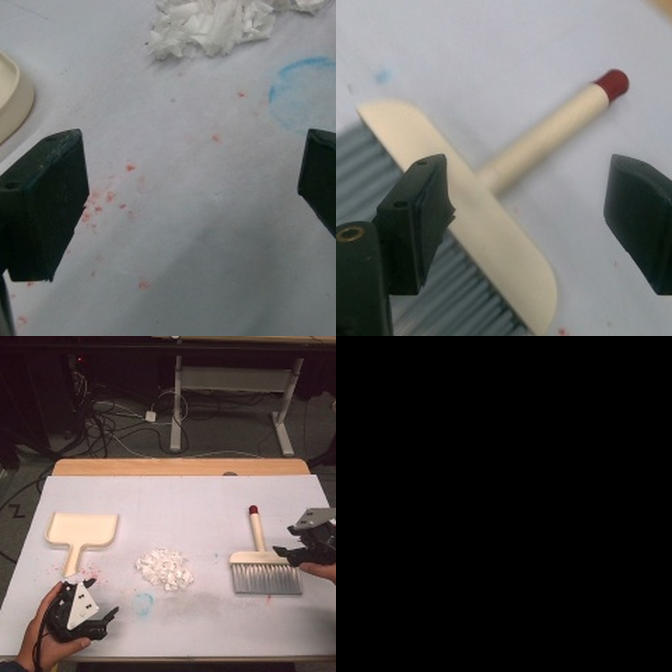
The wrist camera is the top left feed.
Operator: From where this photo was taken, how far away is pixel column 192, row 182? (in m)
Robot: 0.141 m
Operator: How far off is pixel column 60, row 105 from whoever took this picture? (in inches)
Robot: 7.9 in
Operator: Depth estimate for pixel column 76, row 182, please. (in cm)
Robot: 10.1 cm
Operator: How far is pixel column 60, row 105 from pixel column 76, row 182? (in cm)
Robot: 11.6 cm
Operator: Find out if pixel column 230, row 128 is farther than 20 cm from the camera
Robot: no
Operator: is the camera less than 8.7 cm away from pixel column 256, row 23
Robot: no
